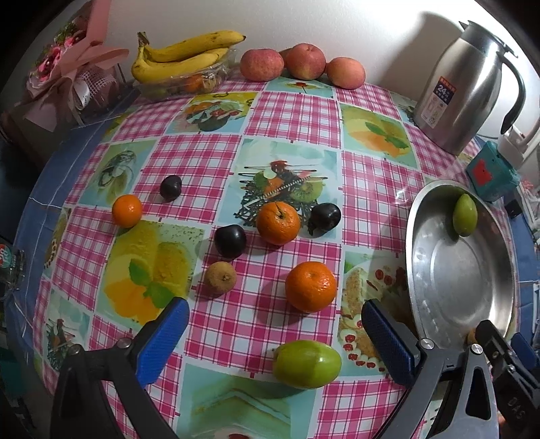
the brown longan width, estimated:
0.03 meters
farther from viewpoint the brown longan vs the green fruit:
The brown longan
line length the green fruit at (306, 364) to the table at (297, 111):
0.30 meters
